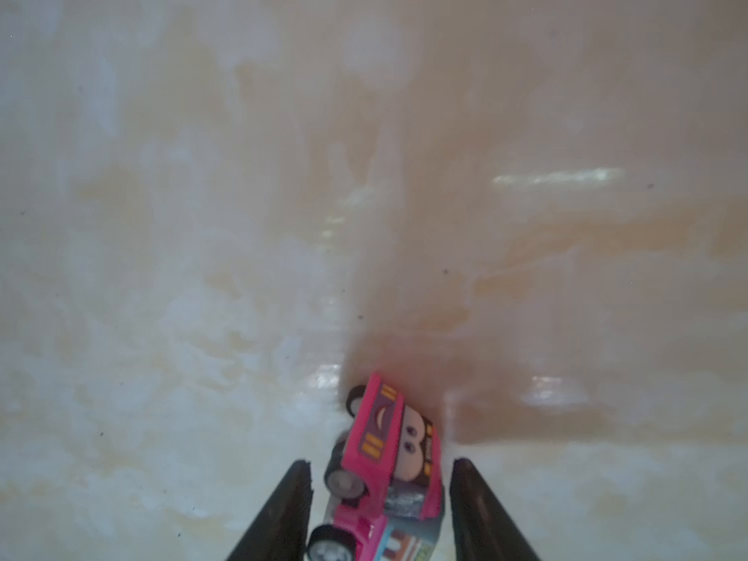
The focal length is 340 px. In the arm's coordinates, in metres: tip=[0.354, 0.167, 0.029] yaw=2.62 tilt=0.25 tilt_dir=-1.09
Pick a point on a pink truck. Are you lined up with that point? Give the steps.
Pink truck: at (376, 534)
Going straight down, the gripper lands at: (376, 476)
Offset right in the image ≈ 0.003 m
Offset up in the image ≈ -0.005 m
Image right, in the arm's axes = (cos(yaw), sin(yaw)) = (cos(2.62), sin(2.62)) = (-0.867, 0.498)
Image up, in the arm's axes = (-sin(yaw), cos(yaw)) = (-0.498, -0.867)
Move = offset right · image right + offset up · image up = 0.003 · (-0.867, 0.498) + (-0.005) · (-0.498, -0.867) = (0.000, 0.006) m
Goal = tip + move = (0.354, 0.167) + (0.000, 0.006) = (0.354, 0.173) m
Distance to move = √(0.000² + 0.006²) = 0.006 m
Lined up (within 0.02 m)? 0.006 < 0.02, so yes
